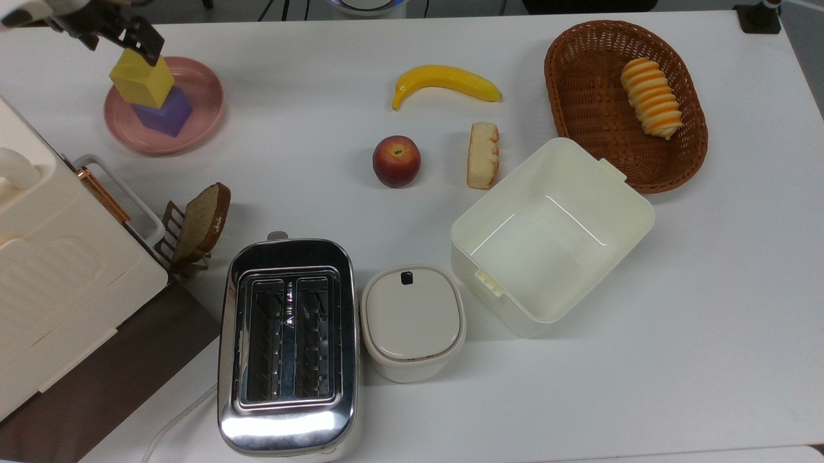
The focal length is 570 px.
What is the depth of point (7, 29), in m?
0.648
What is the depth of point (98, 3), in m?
0.691
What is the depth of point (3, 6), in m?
0.628
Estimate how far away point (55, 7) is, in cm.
64.4
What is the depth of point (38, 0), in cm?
62.7
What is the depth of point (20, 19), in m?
0.645
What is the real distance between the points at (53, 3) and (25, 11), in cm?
3.1
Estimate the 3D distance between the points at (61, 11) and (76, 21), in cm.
3.2
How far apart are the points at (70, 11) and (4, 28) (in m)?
0.072
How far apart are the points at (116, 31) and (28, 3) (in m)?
0.120
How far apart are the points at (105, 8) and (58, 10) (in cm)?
6.5
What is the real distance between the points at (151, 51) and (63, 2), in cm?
13.9
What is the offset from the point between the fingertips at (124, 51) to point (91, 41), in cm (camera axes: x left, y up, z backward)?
4.2, 1.1, 1.2
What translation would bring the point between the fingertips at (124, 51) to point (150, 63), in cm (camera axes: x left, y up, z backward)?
-4.3, -2.1, 1.0
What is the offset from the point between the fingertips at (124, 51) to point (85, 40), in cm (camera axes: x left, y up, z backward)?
4.2, 0.8, 2.5
